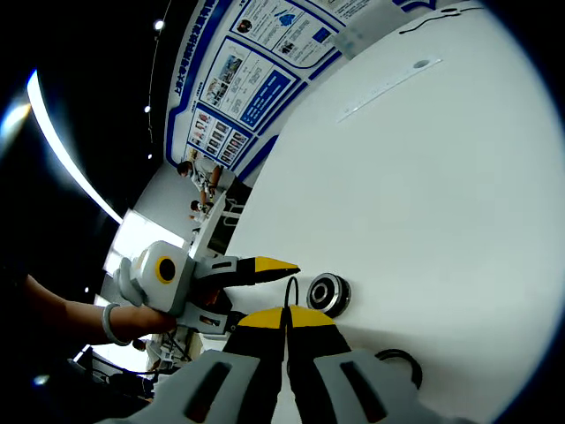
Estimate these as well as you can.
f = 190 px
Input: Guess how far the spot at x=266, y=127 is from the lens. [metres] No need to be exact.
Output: approximately 2.47 metres
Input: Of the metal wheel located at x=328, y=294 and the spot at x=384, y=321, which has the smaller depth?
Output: the spot at x=384, y=321
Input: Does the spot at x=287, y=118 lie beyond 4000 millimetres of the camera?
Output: nope
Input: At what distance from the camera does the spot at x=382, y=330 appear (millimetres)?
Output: approximately 112 millimetres
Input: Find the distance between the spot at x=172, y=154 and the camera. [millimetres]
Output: approximately 3466 millimetres
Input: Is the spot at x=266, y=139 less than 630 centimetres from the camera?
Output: yep
